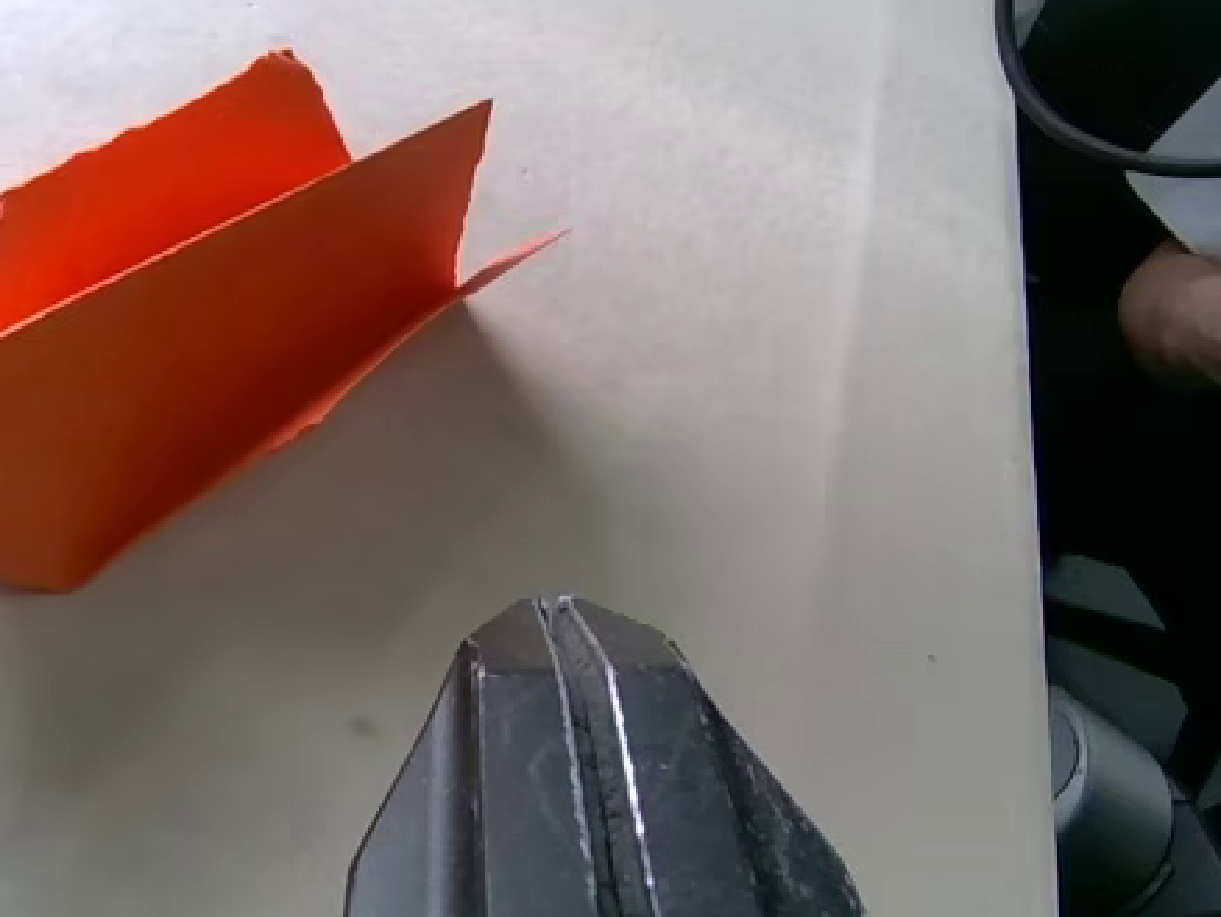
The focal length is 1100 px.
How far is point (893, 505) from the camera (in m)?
0.231
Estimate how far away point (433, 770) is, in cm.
7.2
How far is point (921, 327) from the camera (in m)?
0.279
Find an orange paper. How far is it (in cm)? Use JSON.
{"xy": [199, 280], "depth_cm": 13.3}
